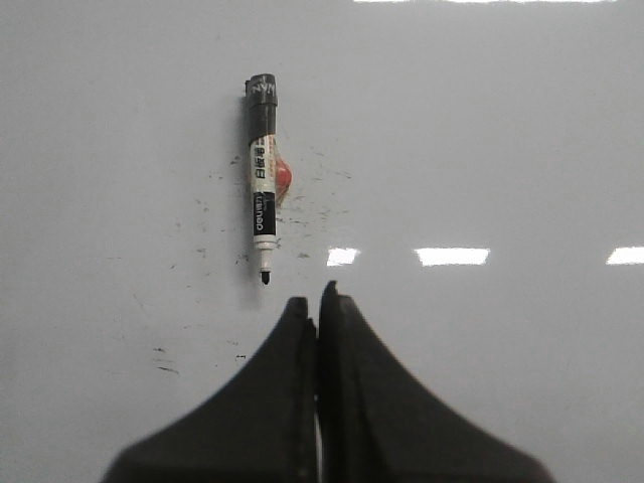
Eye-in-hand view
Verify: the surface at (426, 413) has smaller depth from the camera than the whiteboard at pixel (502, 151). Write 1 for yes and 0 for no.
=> 1
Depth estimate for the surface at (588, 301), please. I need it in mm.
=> 346 mm.
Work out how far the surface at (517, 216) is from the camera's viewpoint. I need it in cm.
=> 35.3 cm.
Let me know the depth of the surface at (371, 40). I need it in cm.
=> 36.3 cm.
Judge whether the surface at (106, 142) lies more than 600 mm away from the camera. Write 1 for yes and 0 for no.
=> 0
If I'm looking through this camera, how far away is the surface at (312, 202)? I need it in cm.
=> 34.3 cm.
